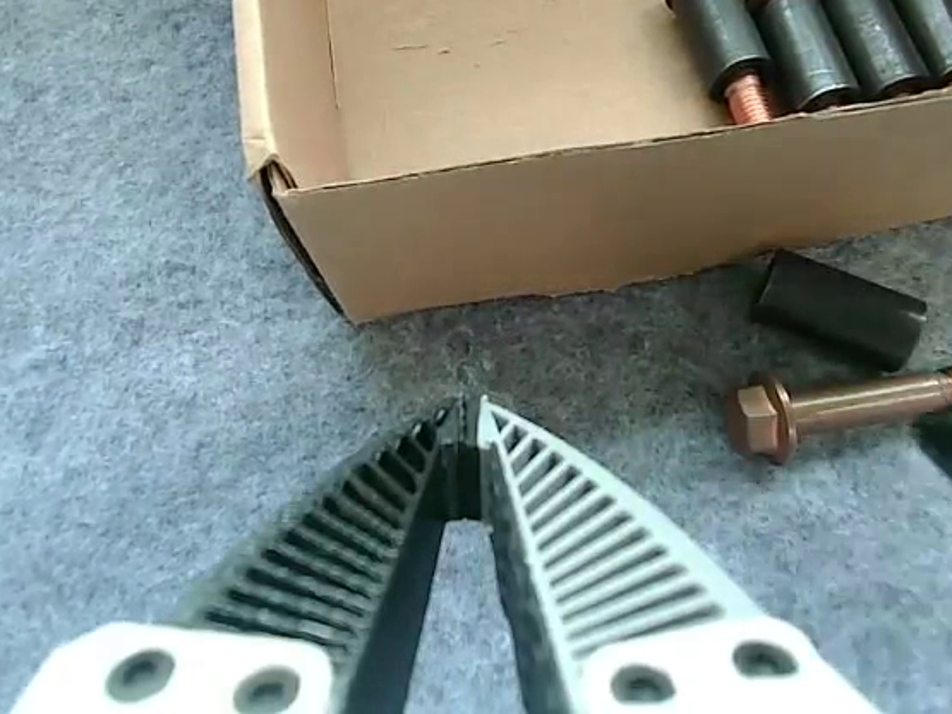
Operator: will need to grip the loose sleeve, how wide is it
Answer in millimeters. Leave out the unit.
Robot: 17
